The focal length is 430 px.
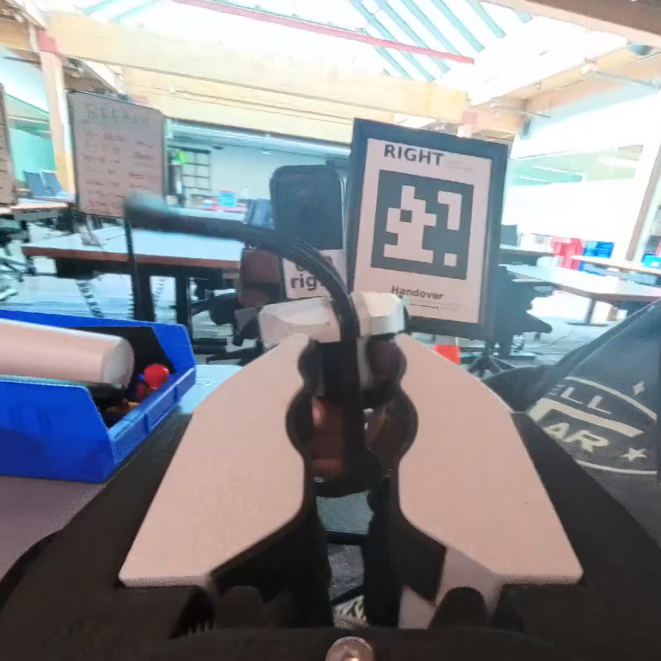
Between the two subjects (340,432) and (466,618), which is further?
(340,432)

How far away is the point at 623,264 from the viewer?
399.8cm

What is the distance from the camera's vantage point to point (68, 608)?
0.06m

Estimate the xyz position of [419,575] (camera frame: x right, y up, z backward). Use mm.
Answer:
(15, -42, -68)

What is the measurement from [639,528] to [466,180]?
2.250ft

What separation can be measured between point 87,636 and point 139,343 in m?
0.52

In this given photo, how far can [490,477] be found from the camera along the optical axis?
0.07 meters

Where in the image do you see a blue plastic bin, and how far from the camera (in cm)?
(11,419), 37.7 cm

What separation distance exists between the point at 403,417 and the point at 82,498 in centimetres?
38.6

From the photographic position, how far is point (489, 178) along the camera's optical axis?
679 mm

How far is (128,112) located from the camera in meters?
1.36

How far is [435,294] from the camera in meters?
0.65

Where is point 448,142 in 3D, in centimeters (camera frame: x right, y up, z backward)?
(18.8, 28.6, -68.2)

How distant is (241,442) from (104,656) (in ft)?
0.13

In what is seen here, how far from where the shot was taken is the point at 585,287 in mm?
2269

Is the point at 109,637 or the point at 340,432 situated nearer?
the point at 109,637

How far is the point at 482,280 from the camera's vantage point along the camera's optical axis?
2.157ft
